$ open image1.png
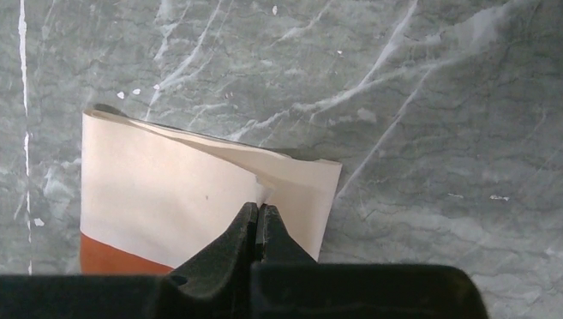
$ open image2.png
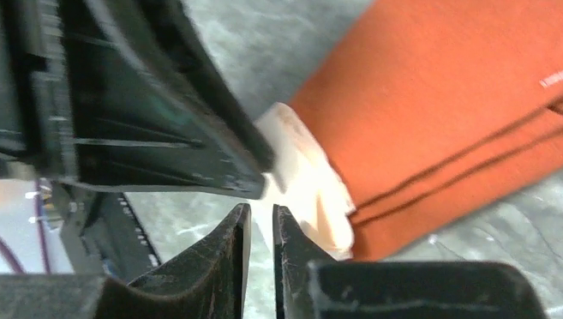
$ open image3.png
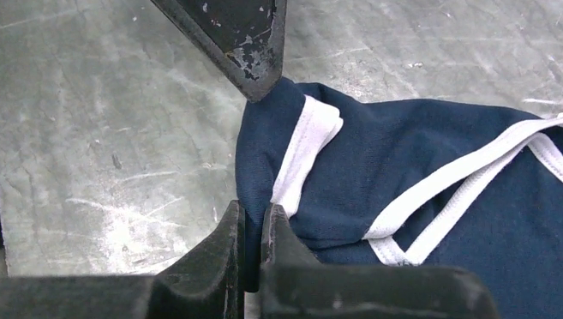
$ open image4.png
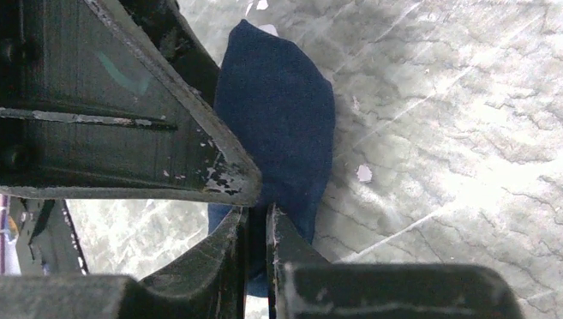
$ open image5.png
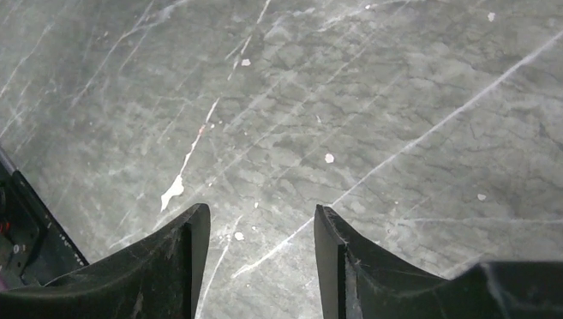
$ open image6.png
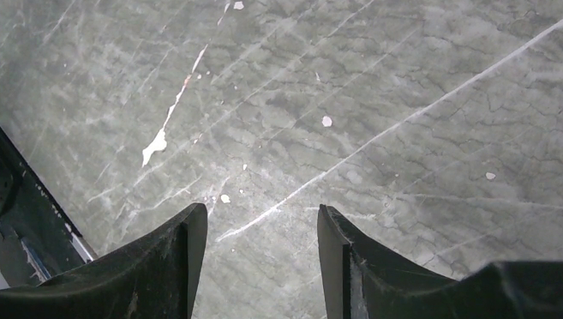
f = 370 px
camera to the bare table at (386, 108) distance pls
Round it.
9 inches
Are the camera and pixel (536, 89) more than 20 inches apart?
no
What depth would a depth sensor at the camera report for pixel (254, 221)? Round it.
10 inches
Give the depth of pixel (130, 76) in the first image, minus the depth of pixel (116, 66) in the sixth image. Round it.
-5 inches
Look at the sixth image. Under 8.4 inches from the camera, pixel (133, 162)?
no
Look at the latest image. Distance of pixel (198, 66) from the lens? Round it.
11 inches
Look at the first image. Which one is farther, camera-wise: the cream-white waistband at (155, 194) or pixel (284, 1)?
the cream-white waistband at (155, 194)
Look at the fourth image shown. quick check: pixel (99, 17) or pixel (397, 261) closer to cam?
pixel (99, 17)
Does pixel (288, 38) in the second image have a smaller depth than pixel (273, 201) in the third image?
no
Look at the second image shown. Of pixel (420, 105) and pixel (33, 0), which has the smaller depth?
pixel (33, 0)
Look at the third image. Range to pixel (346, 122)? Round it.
6 inches
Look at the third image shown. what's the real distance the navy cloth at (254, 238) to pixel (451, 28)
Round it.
6 inches
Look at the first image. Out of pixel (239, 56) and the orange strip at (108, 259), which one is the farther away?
the orange strip at (108, 259)
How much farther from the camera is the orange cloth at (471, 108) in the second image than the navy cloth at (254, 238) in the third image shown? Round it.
1 inch
